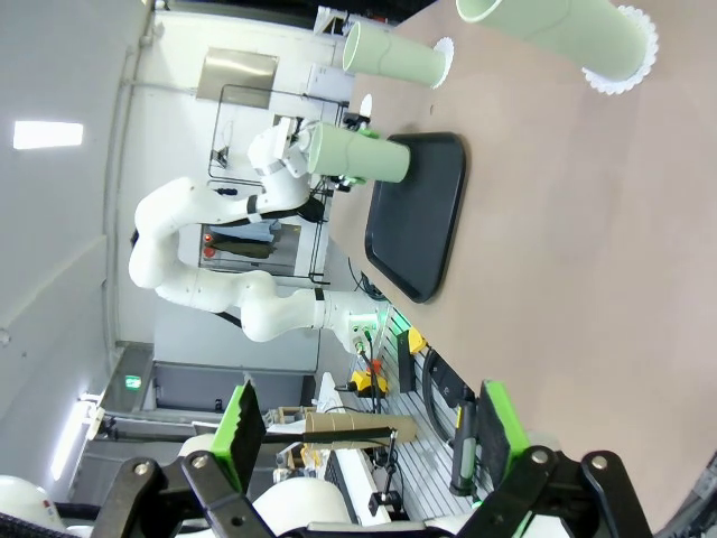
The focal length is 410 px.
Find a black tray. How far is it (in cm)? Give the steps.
Location: (415, 212)
Endpoints: (398, 287), (429, 134)
Span in pixels = √((429 − 398)² + (287 − 134)²) = 156 px
Real span ≈ 26.4 cm
Depth = focal length × real span / span in pixels = 410 × 26.4 / 156 = 69.4 cm
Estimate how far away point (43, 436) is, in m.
2.210
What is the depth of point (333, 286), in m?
4.356
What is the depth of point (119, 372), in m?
4.246
